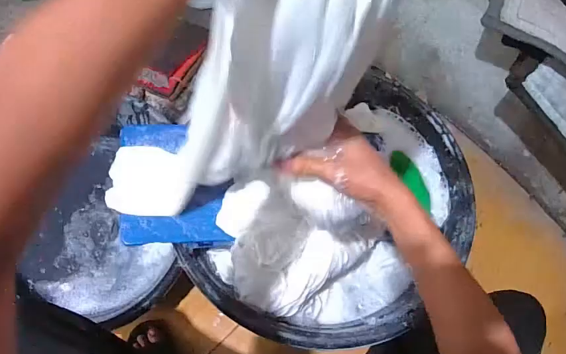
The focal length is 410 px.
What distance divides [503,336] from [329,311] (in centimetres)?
40.5

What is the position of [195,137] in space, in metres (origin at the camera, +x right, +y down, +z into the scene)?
(-0.107, -0.050, 0.494)

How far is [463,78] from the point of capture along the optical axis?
0.89m

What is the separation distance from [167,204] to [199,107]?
0.658ft

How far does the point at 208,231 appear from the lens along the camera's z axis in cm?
60.8

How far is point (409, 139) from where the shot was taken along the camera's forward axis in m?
0.78

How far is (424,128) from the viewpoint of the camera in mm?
759

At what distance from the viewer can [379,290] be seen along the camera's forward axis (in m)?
0.70

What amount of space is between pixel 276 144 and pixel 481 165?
2.620 feet

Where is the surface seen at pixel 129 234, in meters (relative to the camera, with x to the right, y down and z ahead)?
(-0.233, 0.084, 0.584)

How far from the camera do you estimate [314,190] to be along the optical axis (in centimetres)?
41.1

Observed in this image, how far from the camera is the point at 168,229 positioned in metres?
0.59

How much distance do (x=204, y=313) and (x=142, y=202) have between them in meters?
0.32

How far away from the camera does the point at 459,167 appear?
68.8 cm

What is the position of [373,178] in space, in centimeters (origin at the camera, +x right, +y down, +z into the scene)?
(8.3, 0.0, 36.6)

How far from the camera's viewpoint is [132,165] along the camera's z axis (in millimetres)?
606
